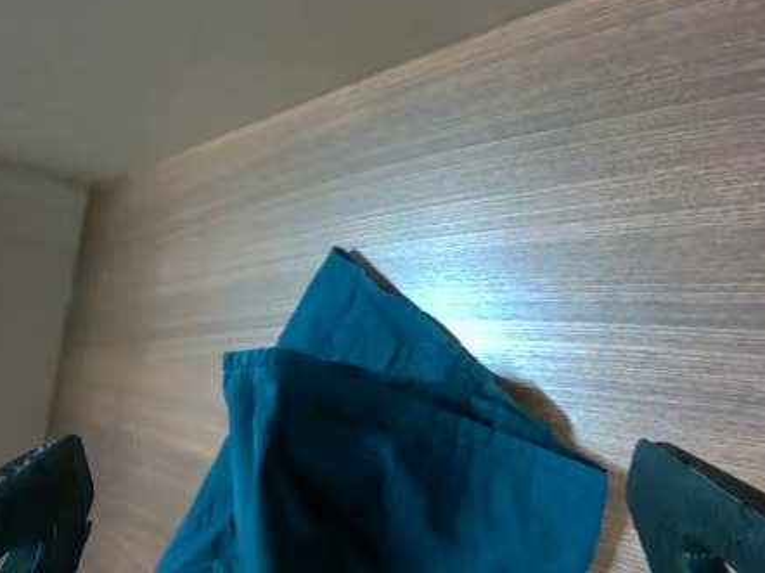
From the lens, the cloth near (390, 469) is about 392 millimeters away.
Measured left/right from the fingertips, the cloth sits 11 millimeters to the right.
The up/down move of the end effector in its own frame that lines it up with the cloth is 225 millimeters down.
